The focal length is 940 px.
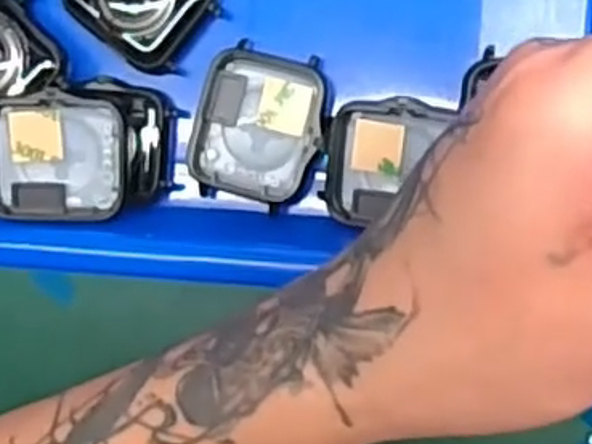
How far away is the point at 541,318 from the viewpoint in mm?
180

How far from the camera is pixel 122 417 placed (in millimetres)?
229

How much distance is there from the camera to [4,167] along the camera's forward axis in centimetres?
28.7

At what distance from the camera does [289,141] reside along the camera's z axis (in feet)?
0.96

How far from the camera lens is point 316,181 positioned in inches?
11.20

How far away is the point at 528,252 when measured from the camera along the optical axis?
0.580 feet

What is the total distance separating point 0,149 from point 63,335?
0.388 feet

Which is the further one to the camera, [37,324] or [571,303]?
[37,324]

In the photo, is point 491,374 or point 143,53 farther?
point 143,53

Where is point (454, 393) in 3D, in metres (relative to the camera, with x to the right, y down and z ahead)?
(0.032, 0.034, 0.191)

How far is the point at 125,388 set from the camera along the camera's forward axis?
233 mm

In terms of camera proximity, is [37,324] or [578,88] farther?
[37,324]

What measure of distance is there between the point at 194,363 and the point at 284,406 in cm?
2.8

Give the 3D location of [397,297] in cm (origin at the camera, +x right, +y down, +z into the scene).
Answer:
(2.1, 1.5, 19.2)

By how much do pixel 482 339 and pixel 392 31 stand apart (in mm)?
136

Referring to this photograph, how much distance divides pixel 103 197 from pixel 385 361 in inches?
4.96

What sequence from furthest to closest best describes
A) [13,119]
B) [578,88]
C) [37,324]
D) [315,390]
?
[37,324], [13,119], [315,390], [578,88]

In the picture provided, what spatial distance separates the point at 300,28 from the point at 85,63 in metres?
0.07

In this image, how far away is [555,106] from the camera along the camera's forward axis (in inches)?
6.61

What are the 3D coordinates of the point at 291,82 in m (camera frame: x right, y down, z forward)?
(-0.001, -0.043, 0.290)

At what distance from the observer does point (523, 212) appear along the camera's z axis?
17.4 centimetres

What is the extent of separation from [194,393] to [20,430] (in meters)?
0.06

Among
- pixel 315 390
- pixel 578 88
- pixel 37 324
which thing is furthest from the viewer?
pixel 37 324
